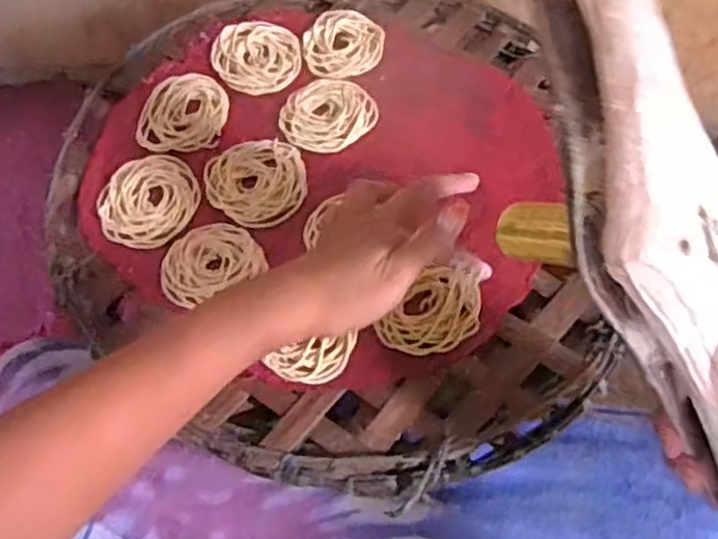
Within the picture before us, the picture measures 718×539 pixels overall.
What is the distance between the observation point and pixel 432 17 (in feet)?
2.06

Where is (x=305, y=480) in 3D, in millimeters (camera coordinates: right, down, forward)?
(-33, 129, 455)

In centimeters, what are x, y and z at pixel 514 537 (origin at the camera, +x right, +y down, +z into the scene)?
(10.7, 18.5, 51.0)

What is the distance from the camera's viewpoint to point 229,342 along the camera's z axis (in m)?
0.39

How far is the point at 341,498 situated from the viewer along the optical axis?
1.746 feet

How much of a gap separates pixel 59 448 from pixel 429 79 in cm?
39.1

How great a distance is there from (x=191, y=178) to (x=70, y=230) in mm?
93

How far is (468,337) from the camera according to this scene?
0.48 metres

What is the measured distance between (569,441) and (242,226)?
0.28 metres

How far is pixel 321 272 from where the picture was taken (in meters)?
0.41

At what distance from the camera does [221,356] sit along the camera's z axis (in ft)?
1.26

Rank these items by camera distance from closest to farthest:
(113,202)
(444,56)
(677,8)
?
(113,202) < (444,56) < (677,8)

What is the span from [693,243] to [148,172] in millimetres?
378

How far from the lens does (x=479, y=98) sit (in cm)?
57.4

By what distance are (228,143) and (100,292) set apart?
14.8 centimetres

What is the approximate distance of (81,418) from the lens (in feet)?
1.15

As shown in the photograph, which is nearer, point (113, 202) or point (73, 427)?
point (73, 427)

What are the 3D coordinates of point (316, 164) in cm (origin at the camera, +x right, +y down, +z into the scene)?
(-3.1, -7.9, 55.3)

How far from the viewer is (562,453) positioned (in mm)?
539

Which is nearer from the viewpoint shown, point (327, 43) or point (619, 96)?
point (619, 96)

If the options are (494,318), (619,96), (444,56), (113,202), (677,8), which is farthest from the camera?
(677,8)

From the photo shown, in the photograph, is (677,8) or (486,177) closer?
(486,177)

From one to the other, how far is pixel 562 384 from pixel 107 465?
0.903 feet
